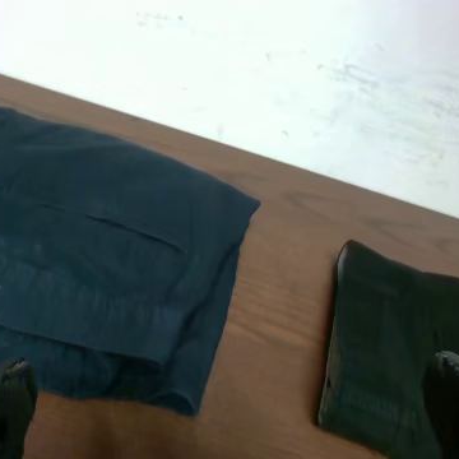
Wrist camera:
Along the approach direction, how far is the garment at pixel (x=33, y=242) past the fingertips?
0.169m

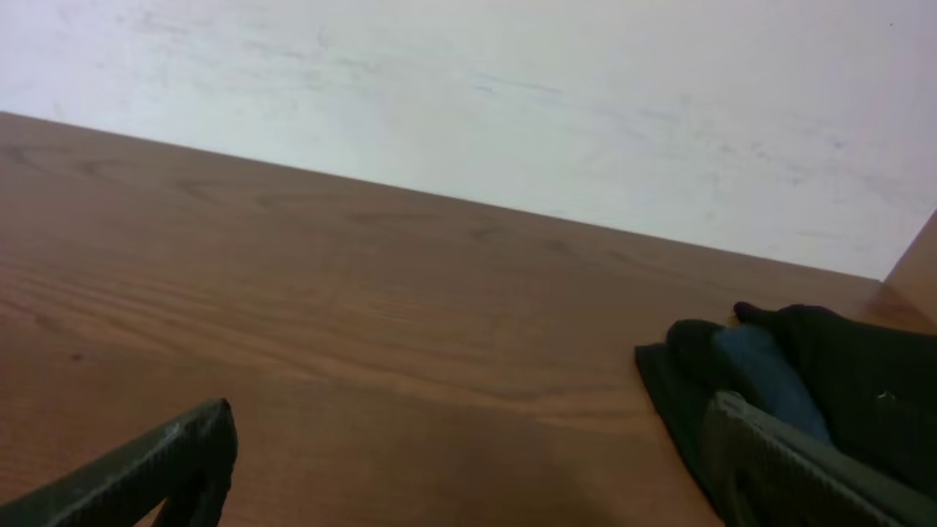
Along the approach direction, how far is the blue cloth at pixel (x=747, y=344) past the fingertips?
0.267m

